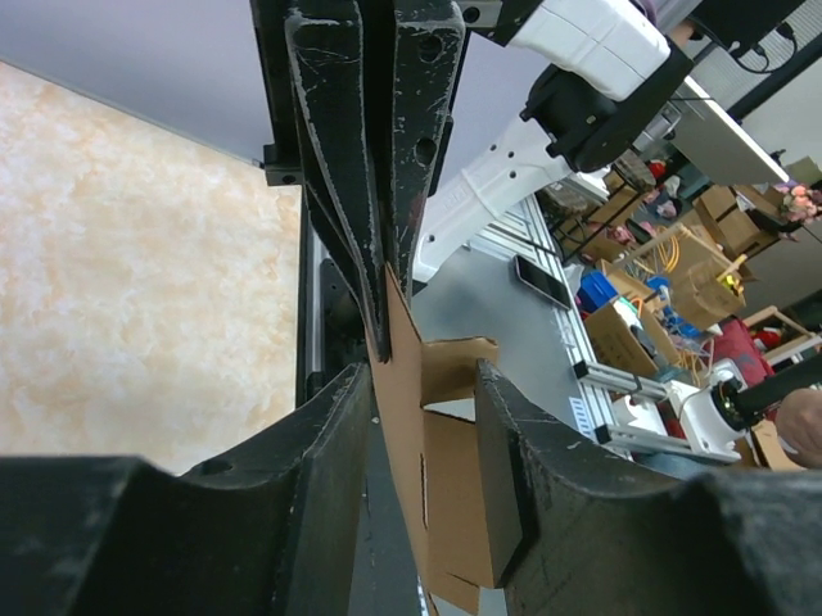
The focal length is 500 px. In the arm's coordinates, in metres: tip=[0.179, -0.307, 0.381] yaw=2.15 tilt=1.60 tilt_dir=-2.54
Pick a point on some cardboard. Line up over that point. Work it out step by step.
Cardboard: at (432, 445)
Where the gripper would land: (420, 373)
Gap right in the picture: about 0.011 m
Gap up in the picture: about -0.016 m
Picture right, in the arm's axes = (cos(yaw), sin(yaw)) = (cos(2.15), sin(2.15)) = (-0.547, 0.837)
Picture up, in the arm's axes = (-sin(yaw), cos(yaw)) = (-0.837, -0.547)
Move = gap right * picture right + gap up * picture up = 0.011 * (-0.547, 0.837) + (-0.016) * (-0.837, -0.547) = (0.007, 0.018) m
Goal = tip + move = (0.179, -0.307) + (0.007, 0.018) = (0.186, -0.289) m
Distance to move = sqrt(0.007^2 + 0.018^2) = 0.019 m
Lined up before moving (within 0.02 m)? 0.019 < 0.02, so yes
